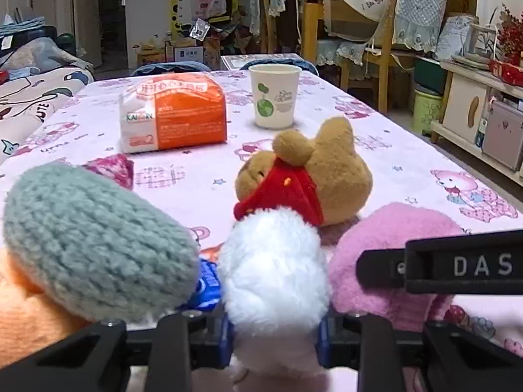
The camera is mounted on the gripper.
### A speaker who always confuses left and right asks for 'the left one' of the orange tissue pack and the paper cup in this picture. Which do they actually want, the orange tissue pack or the paper cup? Return JSON.
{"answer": "the paper cup"}

### If the orange tissue pack got shoved away from the paper cup, would it move to the right from the camera's view? Return JSON.
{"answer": "no"}

